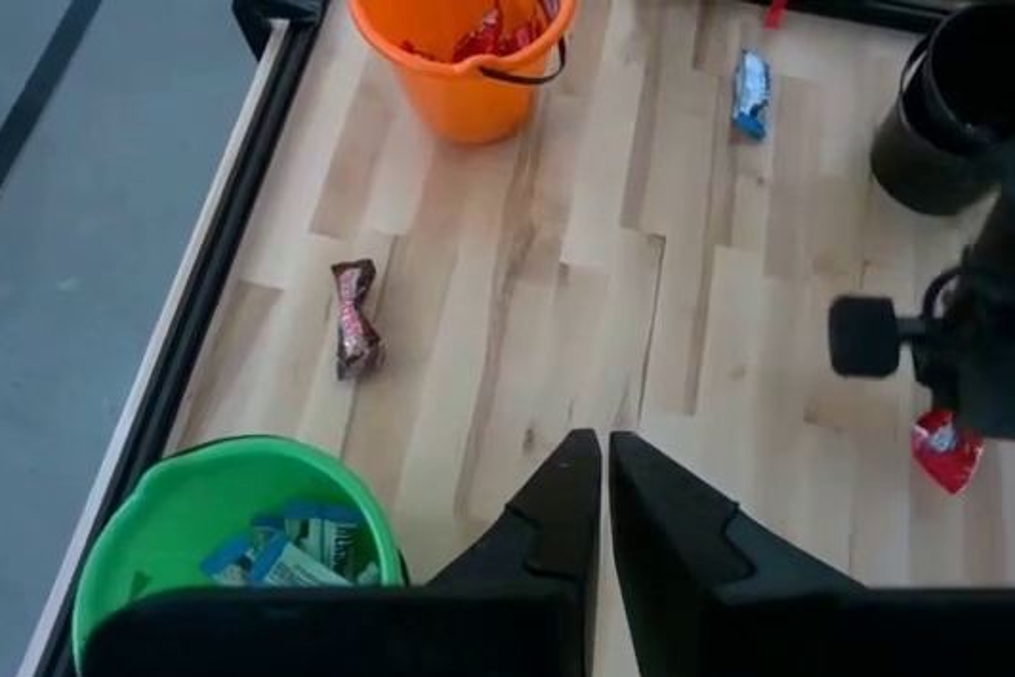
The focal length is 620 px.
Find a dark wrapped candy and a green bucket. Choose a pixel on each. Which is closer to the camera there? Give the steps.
Dark wrapped candy: pixel (355, 317), depth ≈ 48.1 cm
Green bucket: pixel (172, 519), depth ≈ 36.2 cm
Depths: 36.2 < 48.1
Answer: green bucket
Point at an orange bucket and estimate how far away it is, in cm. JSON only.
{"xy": [458, 67], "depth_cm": 42.2}
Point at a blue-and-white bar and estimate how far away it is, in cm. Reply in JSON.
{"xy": [752, 92], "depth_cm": 57.0}
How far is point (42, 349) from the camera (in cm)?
132.5
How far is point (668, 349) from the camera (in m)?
0.513
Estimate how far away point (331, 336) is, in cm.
50.4
